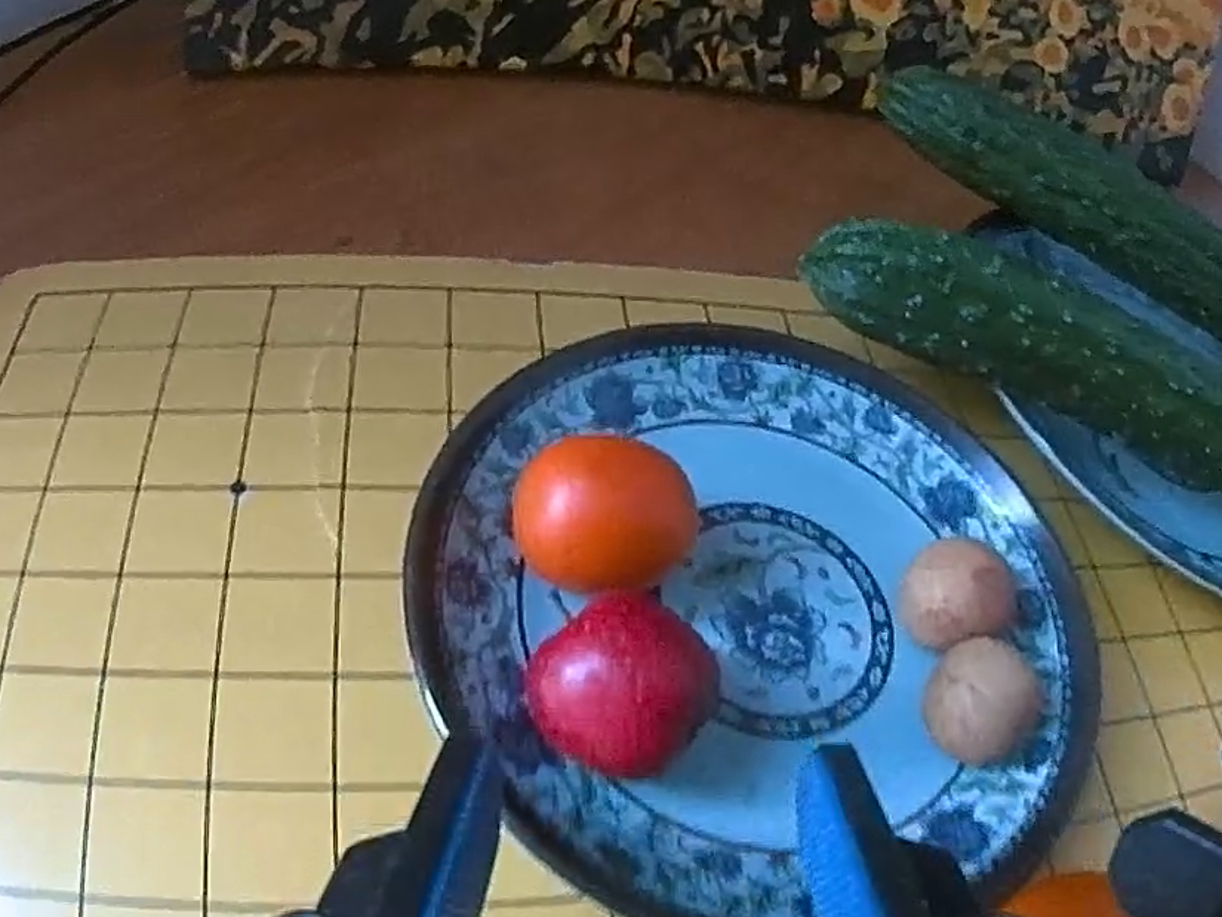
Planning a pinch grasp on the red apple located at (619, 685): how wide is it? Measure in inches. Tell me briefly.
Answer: The width across the red apple located at (619, 685) works out to 1.2 inches.
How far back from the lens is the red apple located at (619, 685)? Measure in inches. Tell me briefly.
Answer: In this image, the depth of the red apple located at (619, 685) is roughly 5.6 inches.
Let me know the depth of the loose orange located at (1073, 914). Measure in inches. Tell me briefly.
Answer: The loose orange located at (1073, 914) has a depth from the camera of 5.3 inches.
